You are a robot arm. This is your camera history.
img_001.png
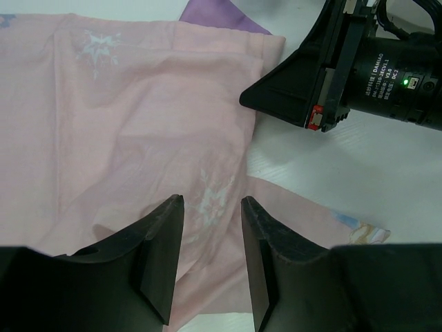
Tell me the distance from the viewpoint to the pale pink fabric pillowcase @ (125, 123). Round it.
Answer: About 29 centimetres.
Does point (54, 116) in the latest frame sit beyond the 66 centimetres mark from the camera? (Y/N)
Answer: N.
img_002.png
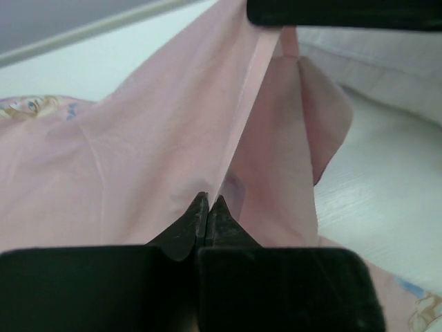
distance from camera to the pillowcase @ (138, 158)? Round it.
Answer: About 32 centimetres.
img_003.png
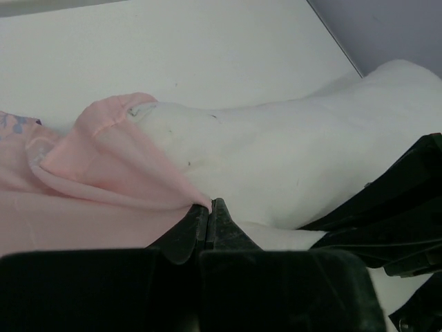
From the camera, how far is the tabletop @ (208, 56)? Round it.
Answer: About 51 centimetres.
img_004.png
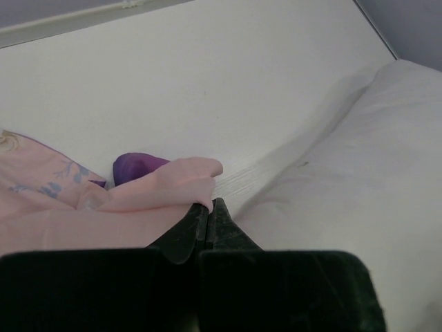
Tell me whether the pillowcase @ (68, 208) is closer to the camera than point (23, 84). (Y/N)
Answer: Y.
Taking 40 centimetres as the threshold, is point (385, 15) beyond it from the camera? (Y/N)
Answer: Y.
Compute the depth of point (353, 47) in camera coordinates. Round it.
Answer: About 59 centimetres.
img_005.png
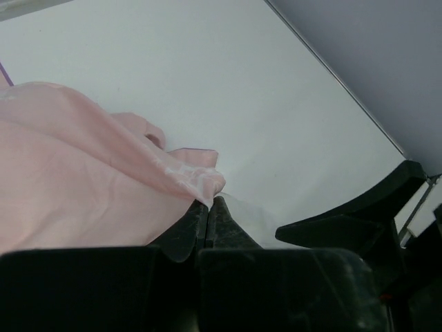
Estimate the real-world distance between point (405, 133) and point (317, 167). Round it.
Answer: About 27 centimetres.
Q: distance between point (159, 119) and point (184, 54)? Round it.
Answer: About 14 centimetres.
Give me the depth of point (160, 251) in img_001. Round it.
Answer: About 9 centimetres.
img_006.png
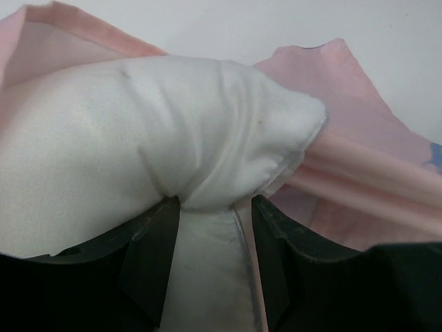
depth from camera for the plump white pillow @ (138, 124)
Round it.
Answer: About 11 centimetres.
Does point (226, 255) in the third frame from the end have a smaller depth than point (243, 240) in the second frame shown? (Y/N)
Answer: Y.
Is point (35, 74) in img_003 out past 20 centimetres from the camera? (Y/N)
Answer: Y.
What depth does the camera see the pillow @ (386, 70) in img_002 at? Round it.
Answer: About 29 centimetres.
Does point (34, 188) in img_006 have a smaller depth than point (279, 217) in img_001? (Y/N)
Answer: Y.
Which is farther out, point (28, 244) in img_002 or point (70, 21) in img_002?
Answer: Point (70, 21) in img_002.
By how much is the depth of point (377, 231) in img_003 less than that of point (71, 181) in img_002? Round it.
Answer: 17 centimetres.
